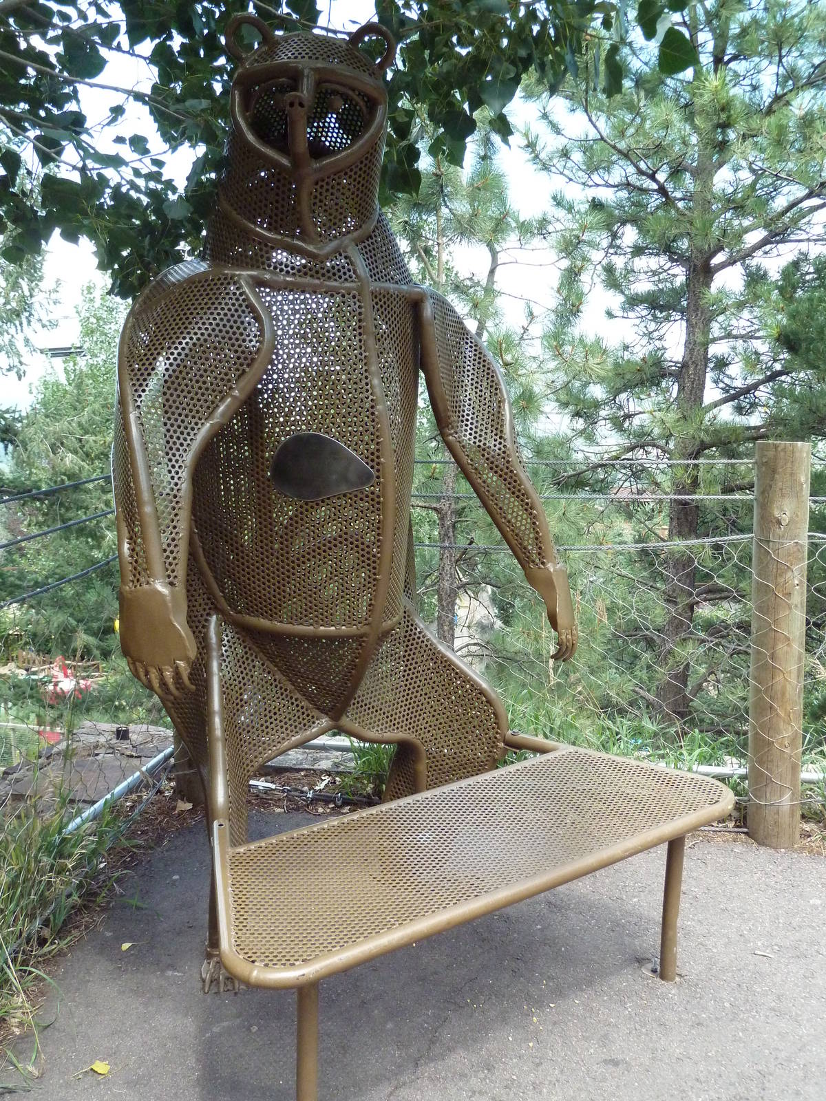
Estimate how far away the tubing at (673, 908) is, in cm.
247.2
